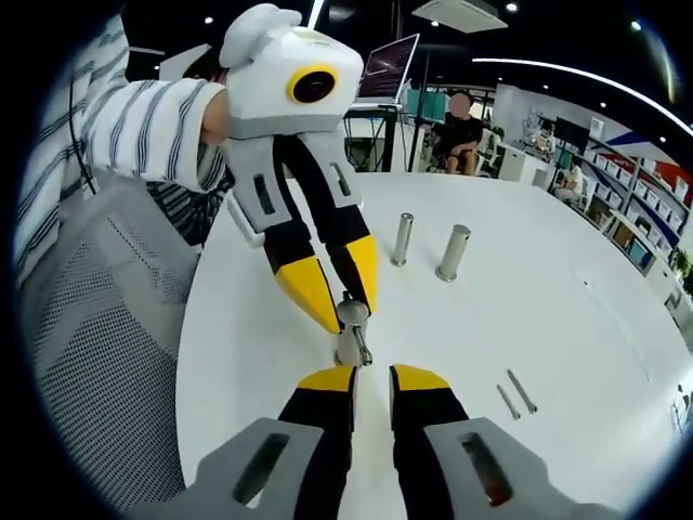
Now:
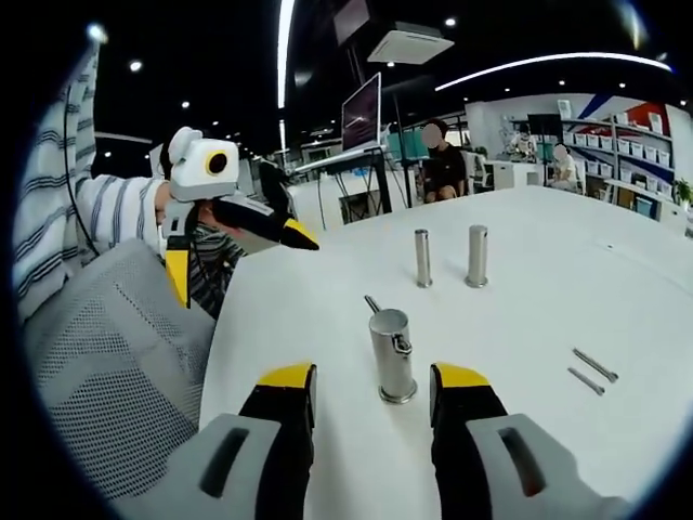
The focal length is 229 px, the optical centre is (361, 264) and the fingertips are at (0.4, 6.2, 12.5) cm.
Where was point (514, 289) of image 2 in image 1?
[477, 293]
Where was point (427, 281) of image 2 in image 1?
[401, 260]
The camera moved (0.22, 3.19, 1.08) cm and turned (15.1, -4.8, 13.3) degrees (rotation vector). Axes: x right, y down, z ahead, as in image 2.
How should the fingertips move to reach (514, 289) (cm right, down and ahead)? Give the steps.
Same point in image 1: (477, 293)
Lens distortion: too large to triangulate
Depth by eye ≈ 20.2 cm
Right of the camera ≈ 16.2 cm
Down from the camera ≈ 2.7 cm
Offset = (right, down, depth) - fingertips = (16.2, 2.7, 20.2) - (0.4, 6.2, 12.5) = (15.8, -3.5, 7.7) cm
If I closed now, would that point be between the fingertips? no
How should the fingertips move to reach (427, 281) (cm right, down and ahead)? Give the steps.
Same point in image 1: (401, 260)
Lens distortion: small
Without the rotation = (401, 260) rotated by (-15.1, 4.8, -13.3) degrees = (427, 309)
Disparity in y = 309 - 281 = 28 px
Pixels from centre = 309 - 264 = 45 px
Depth = (focal length * move down - pixels from centre * move ahead) / disparity = (229 * 3.19 - 45 * 1.08) / 28 = (730.51 - 48.6) / 28 = 681.91 / 28 = 24.4 cm
Right of the camera ≈ 7.2 cm
Down from the camera ≈ 1.8 cm
Offset = (right, down, depth) - fingertips = (7.2, 1.8, 24.4) - (0.4, 6.2, 12.5) = (6.8, -4.4, 11.9) cm
If I closed now, would that point be between the fingertips? no
